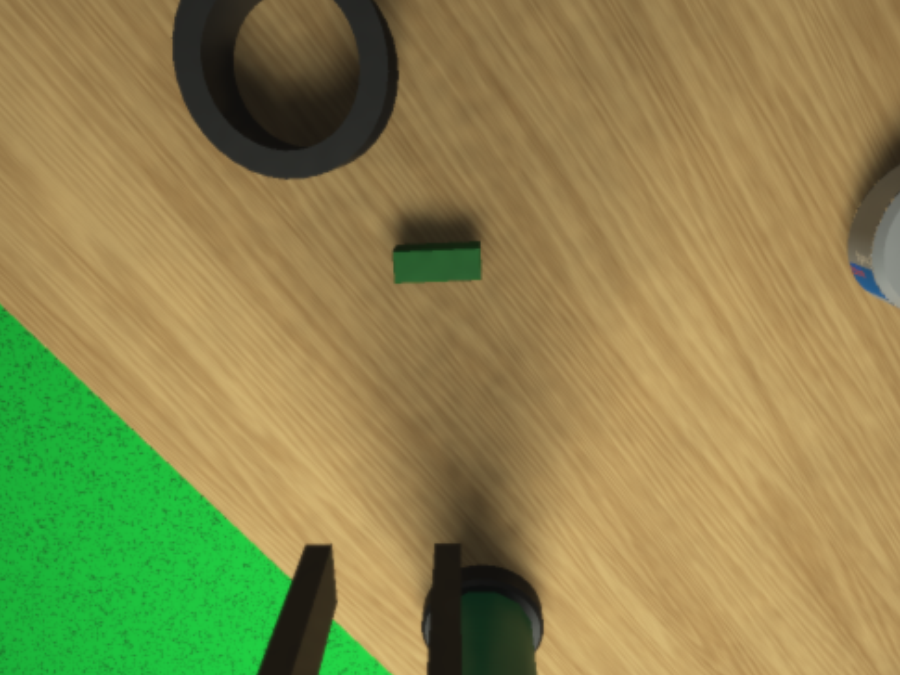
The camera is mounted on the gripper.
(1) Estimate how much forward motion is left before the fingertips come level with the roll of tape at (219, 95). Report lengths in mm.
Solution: 262 millimeters
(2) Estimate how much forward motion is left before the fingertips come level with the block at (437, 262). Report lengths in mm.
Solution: 273 millimeters
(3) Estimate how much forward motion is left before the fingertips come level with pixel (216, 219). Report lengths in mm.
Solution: 298 millimeters
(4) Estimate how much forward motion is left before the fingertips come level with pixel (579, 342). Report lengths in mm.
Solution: 294 millimeters
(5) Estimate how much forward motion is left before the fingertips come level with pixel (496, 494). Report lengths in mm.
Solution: 298 millimeters
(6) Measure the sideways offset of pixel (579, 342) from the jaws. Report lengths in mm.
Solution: right by 91 millimeters
